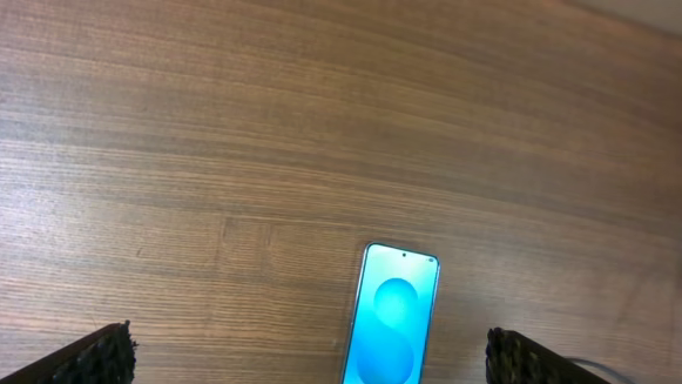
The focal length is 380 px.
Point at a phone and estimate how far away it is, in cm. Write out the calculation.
Position in the image: (396, 292)
Edge pixels: (350, 329), (426, 342)
Span in pixels = √((426 − 350)² + (342 − 329)²) = 77 px
True span ≈ 6.8 cm
Distance from the camera = focal length × true span / span in pixels = 380 × 6.8 / 77 = 33.6 cm
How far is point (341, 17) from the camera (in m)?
0.348
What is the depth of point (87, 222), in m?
0.284
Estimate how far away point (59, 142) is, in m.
0.285
